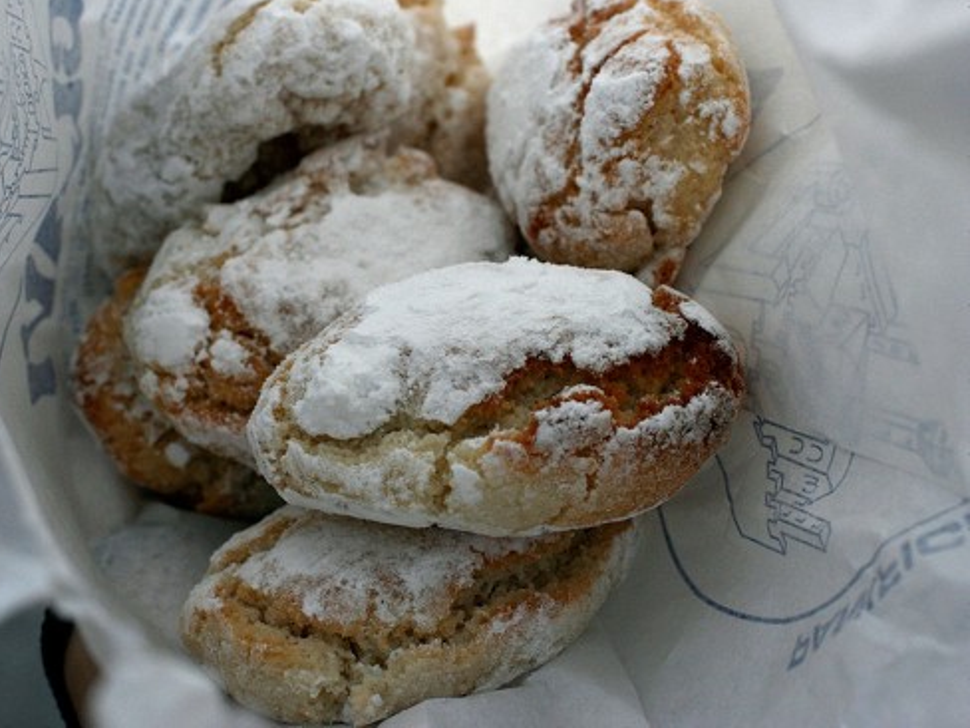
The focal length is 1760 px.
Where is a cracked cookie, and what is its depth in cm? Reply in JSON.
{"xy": [499, 402], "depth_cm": 22.2}
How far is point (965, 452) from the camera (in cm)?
21.3
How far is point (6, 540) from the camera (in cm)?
18.7
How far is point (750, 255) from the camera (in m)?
0.245
